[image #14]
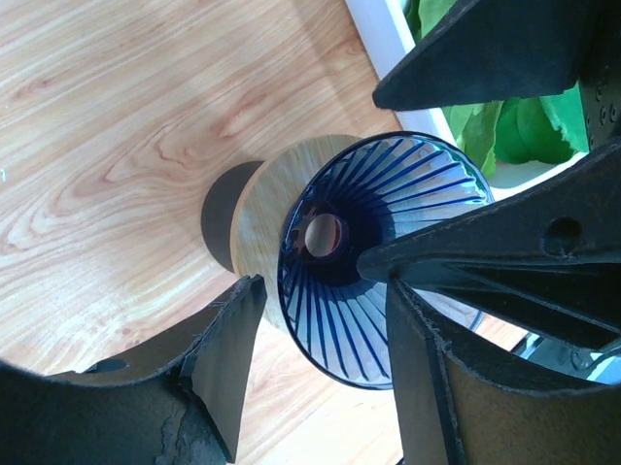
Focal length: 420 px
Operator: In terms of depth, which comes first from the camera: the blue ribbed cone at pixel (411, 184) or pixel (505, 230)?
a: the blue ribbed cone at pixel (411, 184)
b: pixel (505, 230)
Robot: b
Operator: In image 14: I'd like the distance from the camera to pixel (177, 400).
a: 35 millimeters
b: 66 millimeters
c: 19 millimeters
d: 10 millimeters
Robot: b
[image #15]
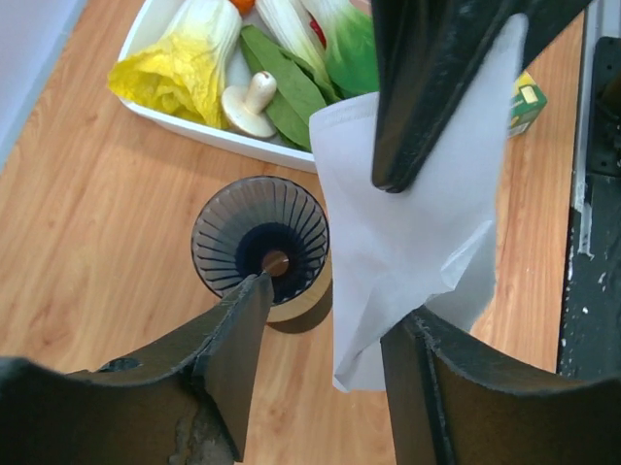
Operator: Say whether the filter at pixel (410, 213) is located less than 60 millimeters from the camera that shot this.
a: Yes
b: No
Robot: b
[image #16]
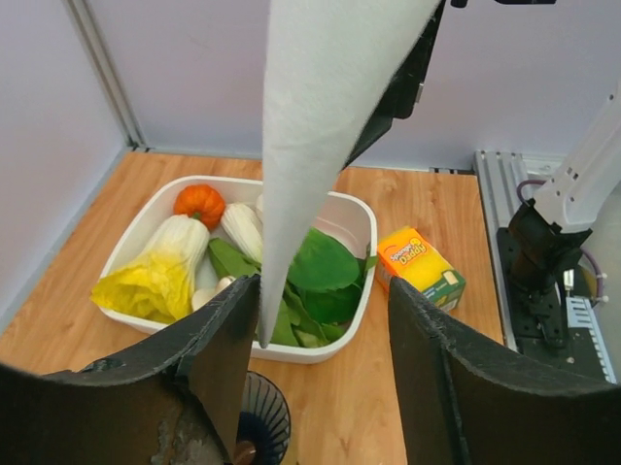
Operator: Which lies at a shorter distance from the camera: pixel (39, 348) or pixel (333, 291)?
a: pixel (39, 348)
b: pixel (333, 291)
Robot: b
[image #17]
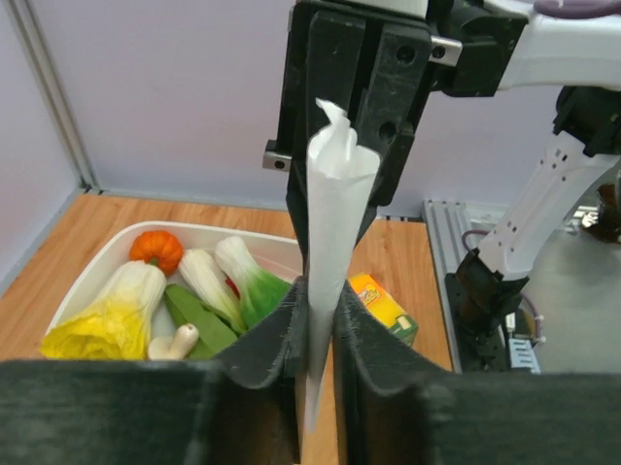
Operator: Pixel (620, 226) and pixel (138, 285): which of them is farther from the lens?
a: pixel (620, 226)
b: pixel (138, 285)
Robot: a
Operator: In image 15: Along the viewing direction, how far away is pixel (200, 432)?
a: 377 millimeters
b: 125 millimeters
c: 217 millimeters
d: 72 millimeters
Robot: d
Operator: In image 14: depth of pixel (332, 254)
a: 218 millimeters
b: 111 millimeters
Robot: a
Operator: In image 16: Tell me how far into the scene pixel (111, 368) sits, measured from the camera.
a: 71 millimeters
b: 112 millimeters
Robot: a
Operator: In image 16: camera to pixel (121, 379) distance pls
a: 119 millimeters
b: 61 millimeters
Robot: b
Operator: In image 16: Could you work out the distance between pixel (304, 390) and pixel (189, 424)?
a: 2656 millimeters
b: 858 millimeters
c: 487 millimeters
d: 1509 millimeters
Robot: c
